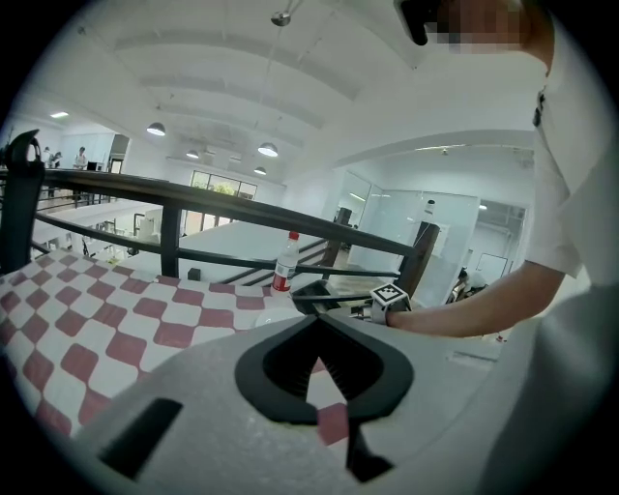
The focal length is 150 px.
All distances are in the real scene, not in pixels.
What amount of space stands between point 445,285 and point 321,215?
316.3 cm

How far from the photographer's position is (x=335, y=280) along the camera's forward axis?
2.966 metres

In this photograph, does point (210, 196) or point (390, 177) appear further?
point (390, 177)

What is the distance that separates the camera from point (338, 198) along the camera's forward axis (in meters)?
3.573

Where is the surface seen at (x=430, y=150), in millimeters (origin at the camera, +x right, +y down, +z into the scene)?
(2600, -2137, 2369)

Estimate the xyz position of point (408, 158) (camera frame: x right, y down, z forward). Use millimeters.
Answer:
(2489, -2321, 3090)

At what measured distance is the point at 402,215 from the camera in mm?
3462

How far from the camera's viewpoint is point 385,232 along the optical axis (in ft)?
12.653

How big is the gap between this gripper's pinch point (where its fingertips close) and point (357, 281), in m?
3.437

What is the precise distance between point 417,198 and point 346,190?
73.06 inches

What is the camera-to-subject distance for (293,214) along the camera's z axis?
56.1 centimetres

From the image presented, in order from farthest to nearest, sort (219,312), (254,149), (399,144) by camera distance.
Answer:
(254,149)
(399,144)
(219,312)

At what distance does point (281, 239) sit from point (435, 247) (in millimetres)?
3186

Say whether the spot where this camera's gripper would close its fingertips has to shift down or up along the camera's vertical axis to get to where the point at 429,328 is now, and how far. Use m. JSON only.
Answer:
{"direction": "down", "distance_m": 0.106}

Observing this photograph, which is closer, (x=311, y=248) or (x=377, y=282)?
(x=311, y=248)

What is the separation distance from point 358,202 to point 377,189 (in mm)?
764

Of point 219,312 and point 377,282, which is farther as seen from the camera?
point 377,282

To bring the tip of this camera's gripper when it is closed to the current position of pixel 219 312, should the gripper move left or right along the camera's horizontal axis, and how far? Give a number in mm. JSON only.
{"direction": "left", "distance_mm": 267}

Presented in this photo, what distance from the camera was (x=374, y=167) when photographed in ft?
12.228

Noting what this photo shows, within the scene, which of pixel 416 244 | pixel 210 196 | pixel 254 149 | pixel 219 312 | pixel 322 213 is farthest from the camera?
pixel 254 149

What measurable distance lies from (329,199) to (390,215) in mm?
1816

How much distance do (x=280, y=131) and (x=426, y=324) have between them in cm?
514.8

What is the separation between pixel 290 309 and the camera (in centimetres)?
45.3

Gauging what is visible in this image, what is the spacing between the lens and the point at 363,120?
2074 millimetres

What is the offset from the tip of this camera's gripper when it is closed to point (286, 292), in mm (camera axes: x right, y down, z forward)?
(-102, 109, 391)

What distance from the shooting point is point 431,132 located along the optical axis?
1.068m

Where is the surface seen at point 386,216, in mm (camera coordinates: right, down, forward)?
(2096, -880, 3910)
